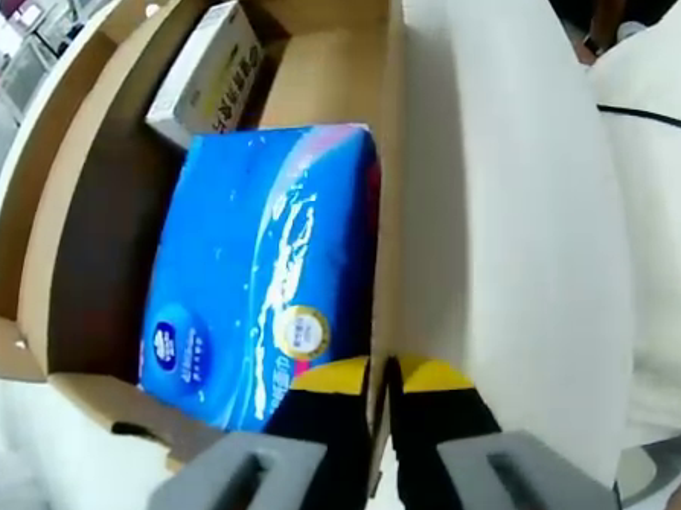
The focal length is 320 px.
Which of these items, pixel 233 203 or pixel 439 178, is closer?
pixel 233 203

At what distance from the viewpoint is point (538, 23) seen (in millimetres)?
185

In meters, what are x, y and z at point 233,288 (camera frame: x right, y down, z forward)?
(-0.041, 0.013, 0.119)

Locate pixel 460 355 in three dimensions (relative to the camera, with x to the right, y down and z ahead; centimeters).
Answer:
(5.9, 5.2, 14.8)

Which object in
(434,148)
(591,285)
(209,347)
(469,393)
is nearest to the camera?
(469,393)

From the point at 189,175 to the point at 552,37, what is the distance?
11.44 inches

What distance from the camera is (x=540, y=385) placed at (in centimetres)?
13.3

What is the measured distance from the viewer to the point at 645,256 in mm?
128

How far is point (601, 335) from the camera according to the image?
129mm

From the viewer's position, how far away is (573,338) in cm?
13.4

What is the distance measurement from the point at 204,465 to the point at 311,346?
2.37 inches

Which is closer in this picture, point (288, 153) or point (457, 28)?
point (288, 153)

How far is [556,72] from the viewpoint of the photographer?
0.170 m

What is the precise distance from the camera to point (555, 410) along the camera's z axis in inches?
4.99

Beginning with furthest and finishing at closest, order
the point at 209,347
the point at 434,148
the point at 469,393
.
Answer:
the point at 434,148 → the point at 209,347 → the point at 469,393

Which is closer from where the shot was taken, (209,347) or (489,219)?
(209,347)

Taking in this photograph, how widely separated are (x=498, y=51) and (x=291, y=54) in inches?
6.61

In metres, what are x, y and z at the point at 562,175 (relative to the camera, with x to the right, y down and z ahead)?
(0.133, -0.045, 0.155)

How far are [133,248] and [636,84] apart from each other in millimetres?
361

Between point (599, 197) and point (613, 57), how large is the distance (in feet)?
0.495

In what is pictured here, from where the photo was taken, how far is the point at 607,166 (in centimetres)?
14.7

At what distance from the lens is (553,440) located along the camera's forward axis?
0.401 ft

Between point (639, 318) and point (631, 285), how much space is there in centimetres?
2.1
